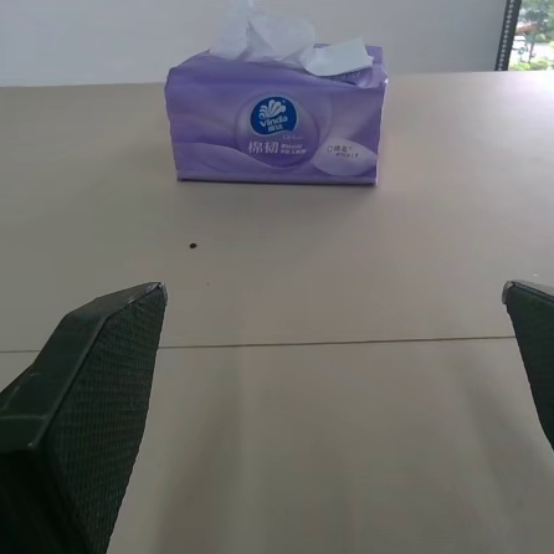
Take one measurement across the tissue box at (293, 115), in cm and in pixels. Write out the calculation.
Actual size: about 11.3 cm
Opposite edges: (168, 115), (380, 115)
Size in the image = 380 - 168 = 212 px
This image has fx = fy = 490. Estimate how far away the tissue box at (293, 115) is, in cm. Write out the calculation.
Distance from the camera = focal length * actual size / size in the image = 490 * 11.3 / 212 = 26.1 cm
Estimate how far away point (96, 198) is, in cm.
28.6
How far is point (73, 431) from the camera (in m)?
0.06
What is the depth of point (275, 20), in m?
0.26
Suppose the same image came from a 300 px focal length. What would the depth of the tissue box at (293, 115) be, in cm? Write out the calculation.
Distance from the camera = focal length * actual size / size in the image = 300 * 11.3 / 212 = 16.0 cm
